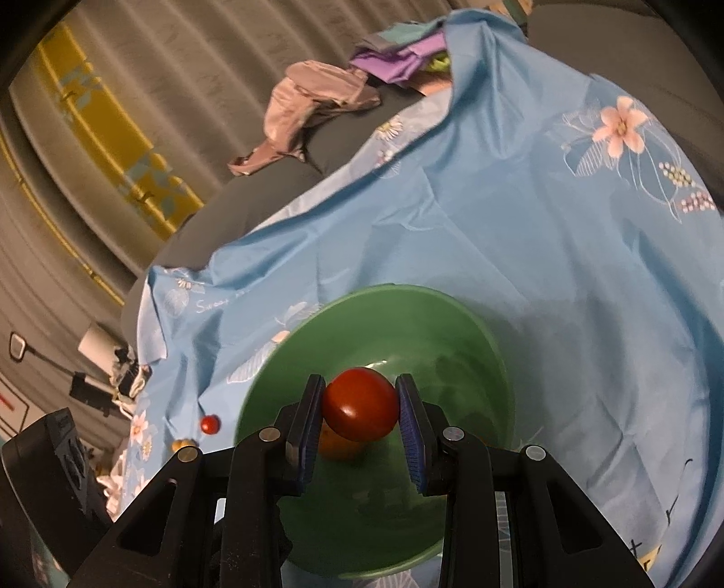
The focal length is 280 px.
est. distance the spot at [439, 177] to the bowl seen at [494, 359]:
35.0 centimeters
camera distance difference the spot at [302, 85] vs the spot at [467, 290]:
14.5 centimeters
